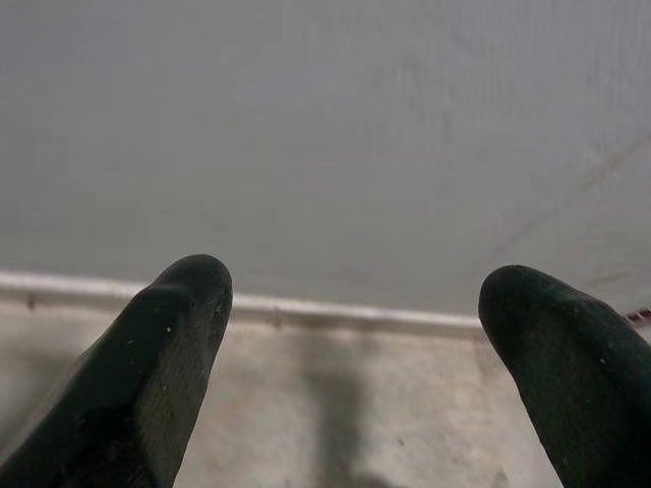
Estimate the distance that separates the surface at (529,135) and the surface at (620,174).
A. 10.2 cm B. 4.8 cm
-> A
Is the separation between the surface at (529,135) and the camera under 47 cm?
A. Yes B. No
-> A
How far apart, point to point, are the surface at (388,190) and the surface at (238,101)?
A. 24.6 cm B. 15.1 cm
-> B
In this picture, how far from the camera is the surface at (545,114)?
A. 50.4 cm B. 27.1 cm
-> B
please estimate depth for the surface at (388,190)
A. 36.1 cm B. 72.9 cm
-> A
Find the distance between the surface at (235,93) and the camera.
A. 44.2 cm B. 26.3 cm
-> B
